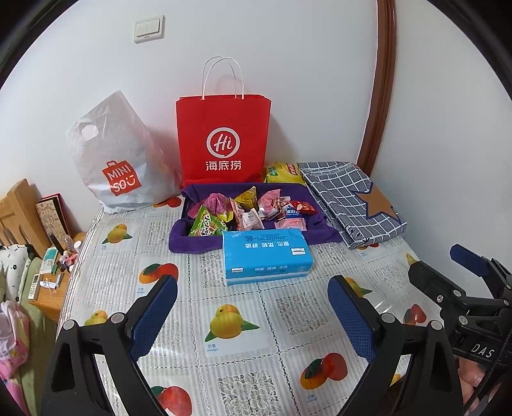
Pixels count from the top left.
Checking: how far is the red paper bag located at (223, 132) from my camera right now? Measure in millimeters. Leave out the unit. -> 448
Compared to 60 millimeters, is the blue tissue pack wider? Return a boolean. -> true
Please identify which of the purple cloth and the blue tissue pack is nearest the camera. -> blue tissue pack
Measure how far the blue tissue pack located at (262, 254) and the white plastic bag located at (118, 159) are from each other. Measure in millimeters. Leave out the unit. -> 388
